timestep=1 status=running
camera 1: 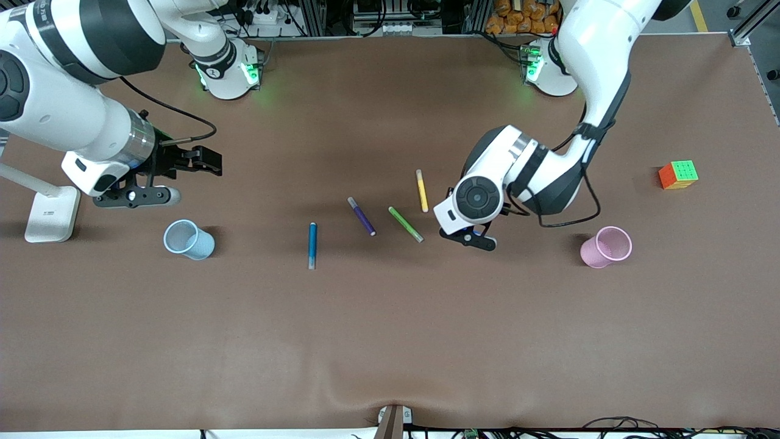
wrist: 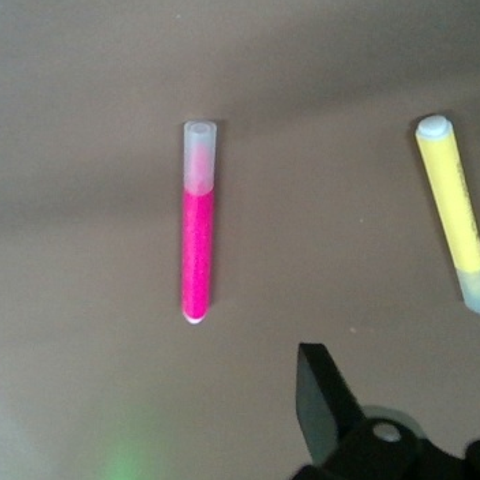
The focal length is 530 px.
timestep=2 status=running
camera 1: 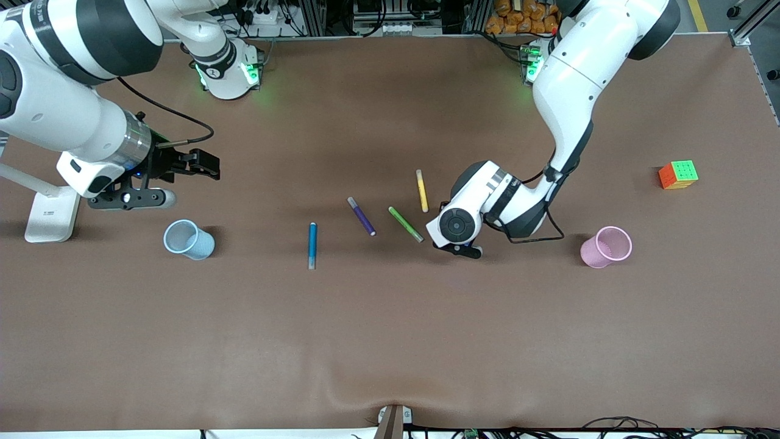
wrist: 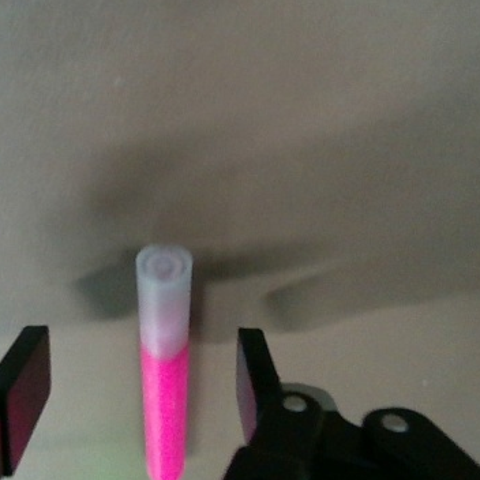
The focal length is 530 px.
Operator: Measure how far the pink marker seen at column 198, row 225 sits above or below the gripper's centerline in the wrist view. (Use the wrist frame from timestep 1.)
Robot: In the wrist camera image, the vertical offset of the pink marker seen at column 198, row 225 from the gripper's pointing line is 2.6cm up.
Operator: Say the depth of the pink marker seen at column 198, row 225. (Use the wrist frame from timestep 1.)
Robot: The distance from the camera to the pink marker seen at column 198, row 225 is 27.7cm.
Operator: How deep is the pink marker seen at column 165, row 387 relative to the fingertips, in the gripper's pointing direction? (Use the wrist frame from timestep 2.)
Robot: For the fingertips to be even with the pink marker seen at column 165, row 387, the arm must advance 0.8cm.
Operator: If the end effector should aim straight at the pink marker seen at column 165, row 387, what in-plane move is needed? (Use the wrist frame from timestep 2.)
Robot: The horizontal and vertical correction to target the pink marker seen at column 165, row 387 is 0.8cm right and 0.8cm down.
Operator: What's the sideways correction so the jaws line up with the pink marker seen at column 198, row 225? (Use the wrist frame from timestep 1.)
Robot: Lining my fingers up with the pink marker seen at column 198, row 225 takes a sideways move of 2.3cm right.
